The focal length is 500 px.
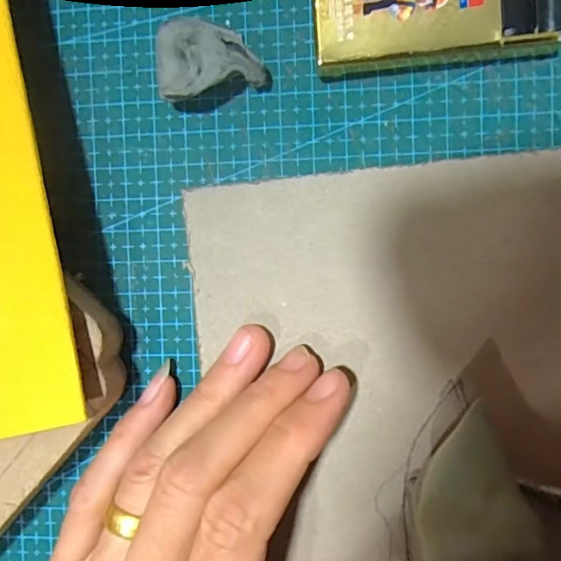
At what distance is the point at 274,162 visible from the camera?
15.6 centimetres

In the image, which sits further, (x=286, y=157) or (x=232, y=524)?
(x=286, y=157)

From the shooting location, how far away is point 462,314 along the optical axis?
0.152 metres

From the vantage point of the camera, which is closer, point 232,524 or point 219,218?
point 232,524

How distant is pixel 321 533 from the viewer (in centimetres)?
15.8

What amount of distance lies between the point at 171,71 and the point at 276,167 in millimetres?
41

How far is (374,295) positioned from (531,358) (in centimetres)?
5.0

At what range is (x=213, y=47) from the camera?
0.468ft

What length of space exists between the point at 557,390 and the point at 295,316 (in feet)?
0.265

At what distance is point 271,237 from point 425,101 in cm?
6.2

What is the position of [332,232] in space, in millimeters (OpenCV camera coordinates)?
(16, -15, 154)

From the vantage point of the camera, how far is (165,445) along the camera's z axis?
0.140 meters

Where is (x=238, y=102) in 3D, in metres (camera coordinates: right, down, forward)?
(-0.013, -0.055, 0.157)

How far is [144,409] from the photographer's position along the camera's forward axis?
0.154 metres

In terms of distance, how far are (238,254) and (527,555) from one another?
111mm

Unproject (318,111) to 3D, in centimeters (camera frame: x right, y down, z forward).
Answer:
(1.2, -5.2, 15.4)

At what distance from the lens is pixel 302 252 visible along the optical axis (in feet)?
0.510

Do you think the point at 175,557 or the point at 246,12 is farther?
the point at 246,12

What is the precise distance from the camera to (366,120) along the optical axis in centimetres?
15.3

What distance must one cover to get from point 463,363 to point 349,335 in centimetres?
3.5

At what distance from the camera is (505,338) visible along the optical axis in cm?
15.1
